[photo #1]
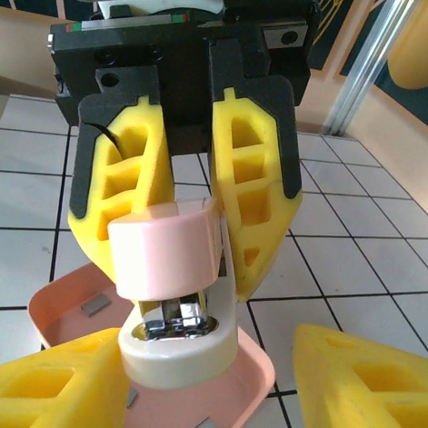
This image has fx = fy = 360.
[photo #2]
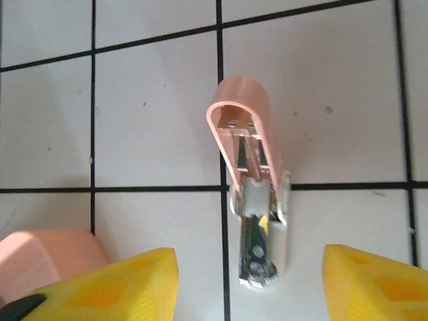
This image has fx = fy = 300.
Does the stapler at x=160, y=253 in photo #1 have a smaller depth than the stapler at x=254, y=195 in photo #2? yep
